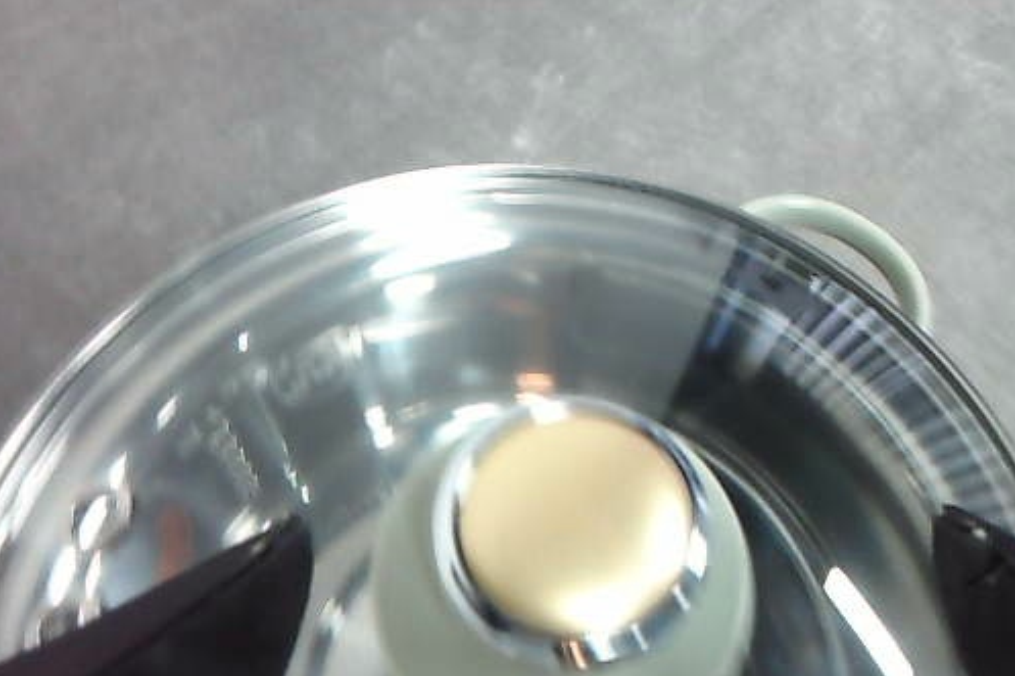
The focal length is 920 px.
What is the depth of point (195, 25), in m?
0.458
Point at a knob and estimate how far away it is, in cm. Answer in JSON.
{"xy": [568, 603], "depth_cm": 14.8}
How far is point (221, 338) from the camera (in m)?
0.227
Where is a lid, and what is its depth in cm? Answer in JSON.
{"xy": [568, 374], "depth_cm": 28.3}
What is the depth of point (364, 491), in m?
0.278
